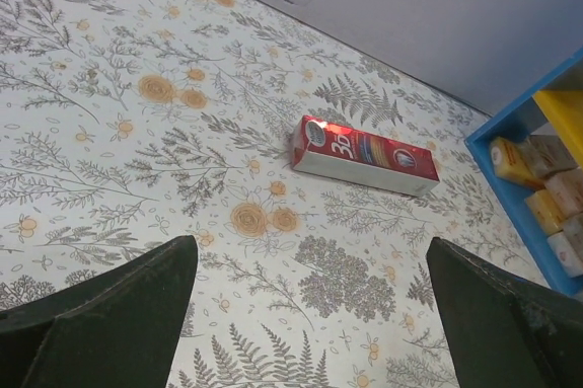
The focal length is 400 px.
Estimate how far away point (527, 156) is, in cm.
65.5
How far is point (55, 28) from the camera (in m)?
0.420
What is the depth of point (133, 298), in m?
0.099
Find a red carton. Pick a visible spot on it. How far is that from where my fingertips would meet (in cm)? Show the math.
Where the fingertips would meet: pixel (312, 248), depth: about 14.9 cm
Red carton: pixel (330, 150), depth: about 46.9 cm
Forward = object depth - fingertip depth = 46.9 - 14.9 = 32.0 cm
Right of the fingertips: about 1.7 cm
Down from the fingertips: about -7.6 cm
Total distance = sqrt(forward^2 + right^2 + down^2) = sqrt(32.0^2 + 1.7^2 + (-7.6)^2) = 32.9 cm
